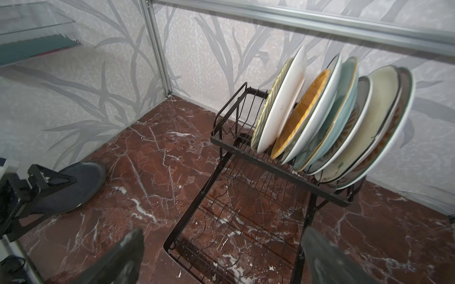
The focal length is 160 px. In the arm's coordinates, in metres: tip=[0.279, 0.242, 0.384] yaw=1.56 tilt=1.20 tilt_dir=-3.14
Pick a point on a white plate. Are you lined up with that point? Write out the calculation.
White plate: at (321, 111)
Where the gripper would land if it went straight down: (226, 282)
Gap right in the image: about 0.129 m
Gap up in the image: about 0.147 m
Image right, in the arm's axes = (cos(yaw), sin(yaw)) = (cos(1.56), sin(1.56)) = (0.011, 1.000)
Image up, in the arm's axes = (-sin(yaw), cos(yaw)) = (-1.000, 0.011)
Move = gap right * image right + gap up * image up = 0.129 * (0.011, 1.000) + 0.147 * (-1.000, 0.011) = (-0.146, 0.131) m
Target = tip + move = (0.279, 0.242) + (-0.146, 0.131) = (0.133, 0.373) m
Distance to move = sqrt((-0.146)^2 + 0.131^2) = 0.196 m
Lined up (within 0.02 m)? 0.196 >= 0.02, so no
